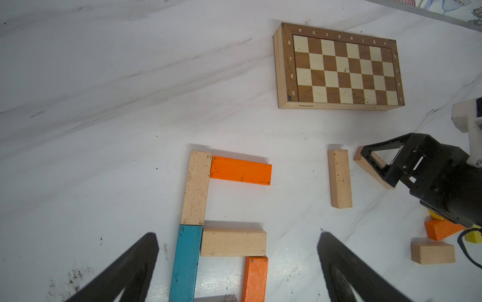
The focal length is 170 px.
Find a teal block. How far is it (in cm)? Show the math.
Position in the image: (186, 258)
Endpoints: (174, 262), (197, 265)
Size in the image = √((197 − 174)² + (265 − 262)²) = 23 px
Actual size ≈ 2.9 cm
Depth = focal length × actual size ÷ size in the image = 170 × 2.9 ÷ 23 = 21.4 cm
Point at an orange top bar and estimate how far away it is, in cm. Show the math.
Position in the image: (228, 169)
Endpoints: (211, 166), (271, 174)
Size in the image = √((271 − 211)² + (174 − 166)²) = 61 px
Actual size ≈ 8.8 cm
Depth = focal length × actual size ÷ size in the image = 170 × 8.8 ÷ 61 = 24.5 cm
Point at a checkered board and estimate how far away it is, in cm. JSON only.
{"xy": [335, 72], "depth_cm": 27.9}
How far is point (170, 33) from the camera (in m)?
0.251
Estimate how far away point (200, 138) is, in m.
0.245
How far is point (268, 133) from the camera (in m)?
0.271
